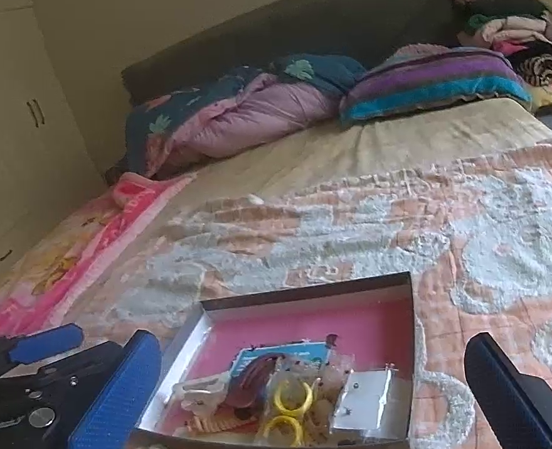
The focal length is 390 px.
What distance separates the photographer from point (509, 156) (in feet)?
2.080

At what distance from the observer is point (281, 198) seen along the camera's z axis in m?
0.876

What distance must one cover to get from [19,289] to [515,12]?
7.065ft

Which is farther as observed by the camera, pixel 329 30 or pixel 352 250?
pixel 329 30

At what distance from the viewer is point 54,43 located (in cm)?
249.1

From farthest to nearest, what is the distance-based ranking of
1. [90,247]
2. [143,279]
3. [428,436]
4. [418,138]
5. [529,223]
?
[90,247]
[418,138]
[143,279]
[529,223]
[428,436]

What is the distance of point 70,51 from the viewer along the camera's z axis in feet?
8.185

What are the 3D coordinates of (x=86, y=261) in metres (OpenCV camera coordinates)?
(-0.514, 0.097, 0.947)

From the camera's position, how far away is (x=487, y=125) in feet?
2.794

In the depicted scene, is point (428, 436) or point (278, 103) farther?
point (278, 103)

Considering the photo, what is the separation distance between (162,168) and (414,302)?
1330mm

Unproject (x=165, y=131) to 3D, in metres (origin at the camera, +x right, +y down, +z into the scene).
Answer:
(-0.433, -0.360, 1.434)

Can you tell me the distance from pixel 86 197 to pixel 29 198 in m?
0.547

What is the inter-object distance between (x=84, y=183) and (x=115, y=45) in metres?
1.091

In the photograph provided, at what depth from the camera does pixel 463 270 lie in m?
0.441

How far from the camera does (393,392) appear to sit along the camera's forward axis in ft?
1.018

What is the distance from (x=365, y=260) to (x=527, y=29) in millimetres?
1385

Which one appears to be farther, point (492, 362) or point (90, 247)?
point (90, 247)

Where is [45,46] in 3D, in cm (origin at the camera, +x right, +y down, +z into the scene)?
(-192.7, -144.2, 250.4)

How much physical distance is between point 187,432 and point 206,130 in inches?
48.14

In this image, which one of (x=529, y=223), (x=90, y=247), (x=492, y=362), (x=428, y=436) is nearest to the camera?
(x=492, y=362)

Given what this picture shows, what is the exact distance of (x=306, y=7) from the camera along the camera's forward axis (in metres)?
1.884

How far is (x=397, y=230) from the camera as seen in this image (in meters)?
0.595
